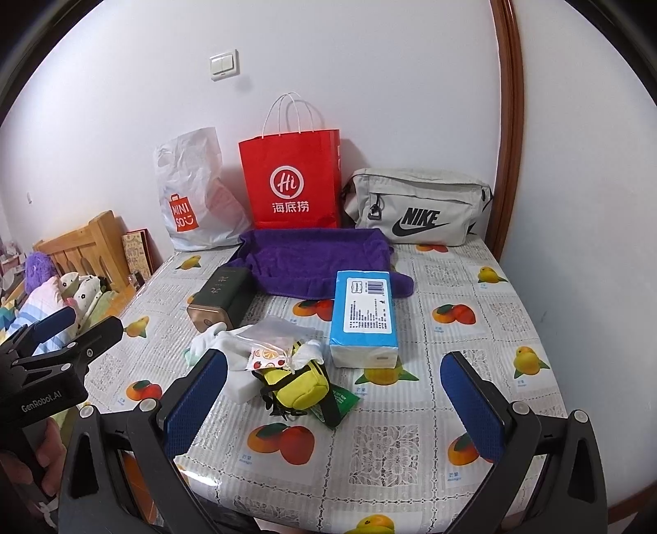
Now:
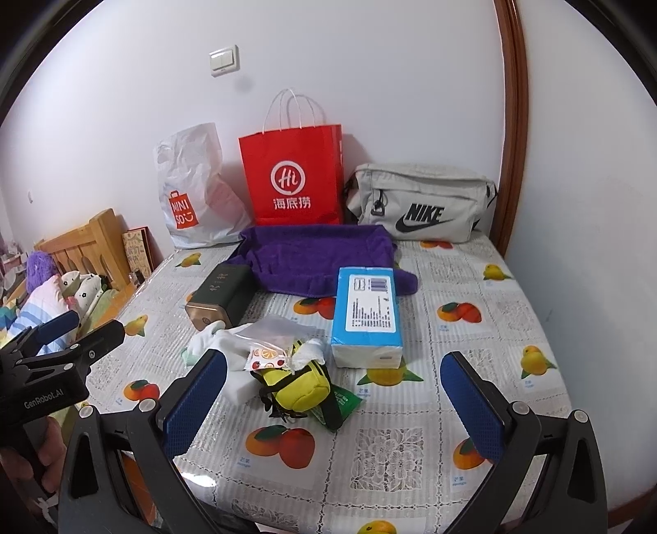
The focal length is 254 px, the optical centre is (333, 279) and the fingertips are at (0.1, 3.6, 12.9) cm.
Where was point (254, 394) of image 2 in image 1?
[255, 393]
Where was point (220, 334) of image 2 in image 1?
[222, 335]
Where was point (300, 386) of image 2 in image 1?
[300, 385]
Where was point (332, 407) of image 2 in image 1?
[331, 405]
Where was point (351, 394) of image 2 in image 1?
[349, 393]
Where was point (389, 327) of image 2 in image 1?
[385, 328]
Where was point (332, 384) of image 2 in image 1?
[331, 383]
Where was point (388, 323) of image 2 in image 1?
[384, 324]
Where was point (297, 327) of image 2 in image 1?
[296, 328]
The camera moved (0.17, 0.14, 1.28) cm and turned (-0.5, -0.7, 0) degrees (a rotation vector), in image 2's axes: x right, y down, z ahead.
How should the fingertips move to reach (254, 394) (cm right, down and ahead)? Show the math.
In image 1: (255, 393)
Lens distortion: too large to triangulate
Depth by eye ~ 27.9 cm
Right of the camera ~ -9.8 cm
Down from the camera ~ 14.2 cm
From the fingertips = (right, down, depth) - fingertips = (-9.8, 14.2, 27.9) - (0.1, 3.6, 12.9) = (-9.9, 10.6, 15.0) cm
If I closed now, would that point be between the fingertips? no
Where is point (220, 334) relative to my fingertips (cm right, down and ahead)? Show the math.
In image 1: (222, 335)
Lens distortion: small
Without the rotation = (222, 335) rotated by (0.5, 0.7, 0) degrees = (226, 332)
Parallax in x = 226 - 220 = 6 px, too small to triangulate
Depth by eye ~ 31.2 cm
Right of the camera ~ -15.2 cm
Down from the camera ~ 7.5 cm
From the fingertips = (right, down, depth) - fingertips = (-15.2, 7.5, 31.2) - (0.1, 3.6, 12.9) = (-15.3, 3.9, 18.3) cm
If I closed now, would that point be between the fingertips? no
